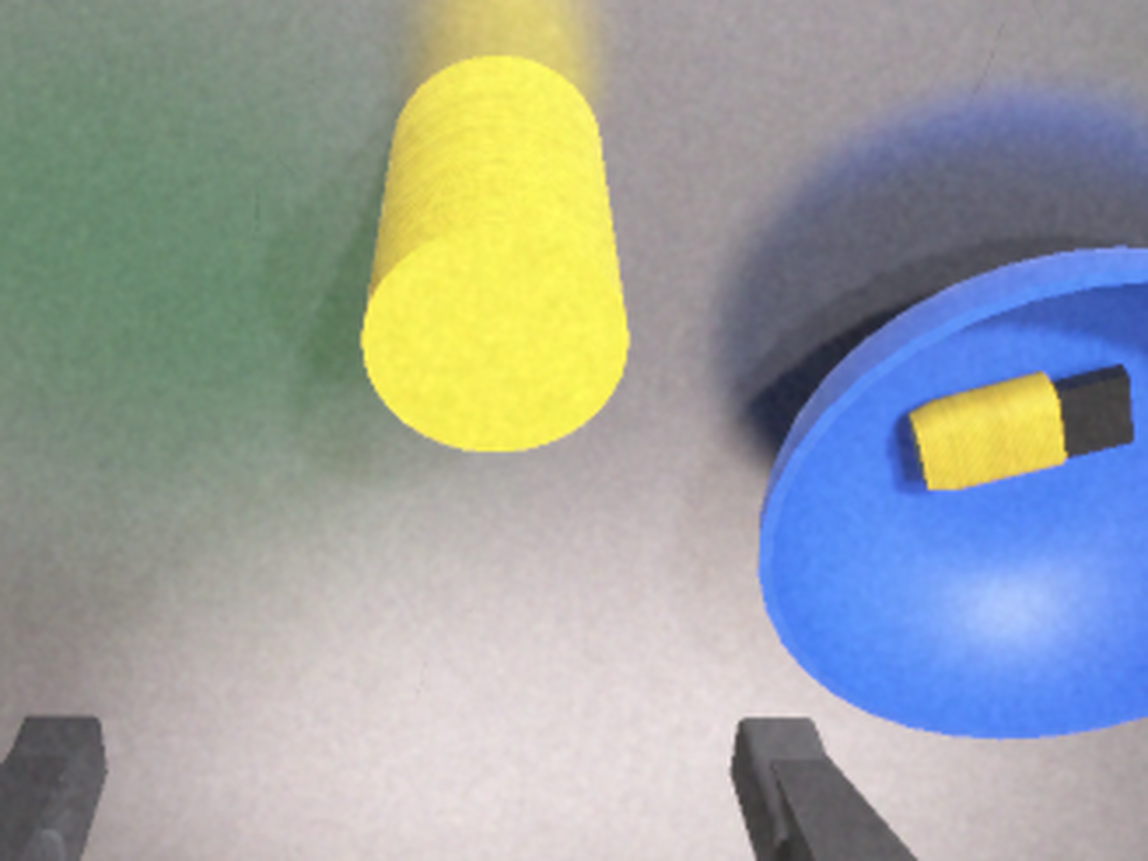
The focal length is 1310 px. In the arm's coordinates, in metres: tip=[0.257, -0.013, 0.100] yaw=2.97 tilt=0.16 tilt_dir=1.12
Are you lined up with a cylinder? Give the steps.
Cylinder: pixel (495, 260)
Where the gripper would land: (447, 290)
Error right in the picture ≈ 0.007 m
Error up in the picture ≈ 0.006 m
Picture right, in the arm's axes = (cos(yaw), sin(yaw)) = (cos(2.97), sin(2.97)) = (-0.985, 0.171)
Picture up, in the arm's axes = (-sin(yaw), cos(yaw)) = (-0.171, -0.985)
Move = error right * picture right + error up * picture up = 0.007 * (-0.985, 0.171) + 0.006 * (-0.171, -0.985) = (-0.008, -0.005) m
New position = tip + move = (0.257, -0.013) + (-0.008, -0.005) = (0.249, -0.018) m
Distance to move = sqrt((-0.008)^2 + (-0.005)^2) = 0.009 m
Lined up (within 0.02 m)? 0.009 < 0.02, so yes
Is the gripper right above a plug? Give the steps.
Plug: pixel (1020, 425)
Where the gripper would land: (447, 290)
Error right in the picture ≈ 0.130 m
Error up in the picture ≈ -0.065 m
Picture right, in the arm's axes = (cos(yaw), sin(yaw)) = (cos(2.97), sin(2.97)) = (-0.985, 0.171)
Picture up, in the arm's axes = (-sin(yaw), cos(yaw)) = (-0.171, -0.985)
Move = error right * picture right + error up * picture up = 0.130 * (-0.985, 0.171) + (-0.065) * (-0.171, -0.985) = (-0.117, 0.086) m
New position = tip + move = (0.257, -0.013) + (-0.117, 0.086) = (0.140, 0.073) m
Distance to move = sqrt((-0.117)^2 + 0.086^2) = 0.145 m
Lined up (within 0.02 m)? 0.145 >= 0.02, so no
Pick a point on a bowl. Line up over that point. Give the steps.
Bowl: pixel (1093, 540)
Where the gripper would land: (447, 290)
Error right in the picture ≈ 0.163 m
Error up in the picture ≈ -0.107 m
Picture right, in the arm's axes = (cos(yaw), sin(yaw)) = (cos(2.97), sin(2.97)) = (-0.985, 0.171)
Picture up, in the arm's axes = (-sin(yaw), cos(yaw)) = (-0.171, -0.985)
Move = error right * picture right + error up * picture up = 0.163 * (-0.985, 0.171) + (-0.107) * (-0.171, -0.985) = (-0.142, 0.133) m
New position = tip + move = (0.257, -0.013) + (-0.142, 0.133) = (0.115, 0.120) m
Distance to move = sqrt((-0.142)^2 + 0.133^2) = 0.195 m
Lined up before the move (within 0.02 m)? 0.195 >= 0.02, so no
